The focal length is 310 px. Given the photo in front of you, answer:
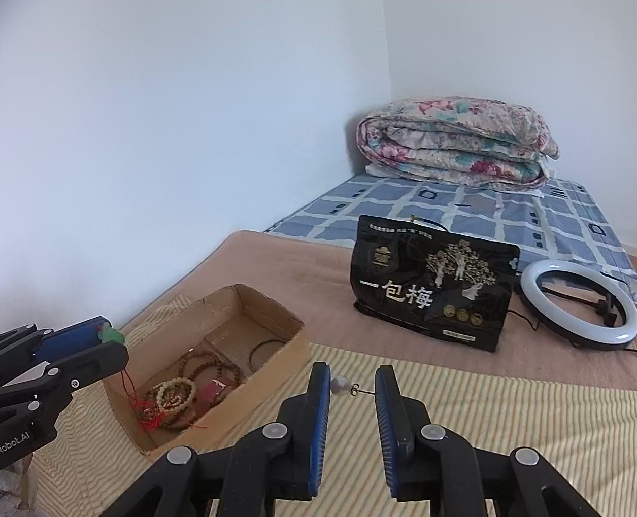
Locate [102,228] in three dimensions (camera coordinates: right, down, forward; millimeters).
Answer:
(-404, -66, 482)

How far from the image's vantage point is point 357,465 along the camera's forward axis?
0.267 metres

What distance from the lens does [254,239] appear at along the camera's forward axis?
74.4cm

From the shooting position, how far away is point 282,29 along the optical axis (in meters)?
0.743

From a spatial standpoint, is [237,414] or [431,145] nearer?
[237,414]

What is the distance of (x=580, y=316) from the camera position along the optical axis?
38.4 cm

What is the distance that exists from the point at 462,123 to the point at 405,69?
65.9cm

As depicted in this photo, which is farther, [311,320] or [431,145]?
[431,145]

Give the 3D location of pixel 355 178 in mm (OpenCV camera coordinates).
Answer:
(142, -324, 1226)

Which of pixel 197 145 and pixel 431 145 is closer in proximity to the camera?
pixel 197 145

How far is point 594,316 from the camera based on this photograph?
0.377 m

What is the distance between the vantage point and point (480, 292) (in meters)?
0.361

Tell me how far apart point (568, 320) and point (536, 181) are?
77.5cm

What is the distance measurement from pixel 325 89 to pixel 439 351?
95.1 cm

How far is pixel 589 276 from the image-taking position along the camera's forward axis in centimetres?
45.3

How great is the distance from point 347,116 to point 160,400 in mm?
1134

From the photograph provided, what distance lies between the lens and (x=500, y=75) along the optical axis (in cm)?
110.1

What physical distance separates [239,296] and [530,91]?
1.504 meters

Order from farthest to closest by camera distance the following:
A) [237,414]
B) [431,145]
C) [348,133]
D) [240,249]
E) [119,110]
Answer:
[348,133]
[431,145]
[240,249]
[119,110]
[237,414]

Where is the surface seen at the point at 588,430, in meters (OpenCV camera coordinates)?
(0.312, 0.194, 0.219)

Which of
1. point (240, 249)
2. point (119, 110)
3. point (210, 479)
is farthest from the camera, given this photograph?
point (240, 249)

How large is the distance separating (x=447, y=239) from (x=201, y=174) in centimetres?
54.6

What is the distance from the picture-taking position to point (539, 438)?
23.7cm
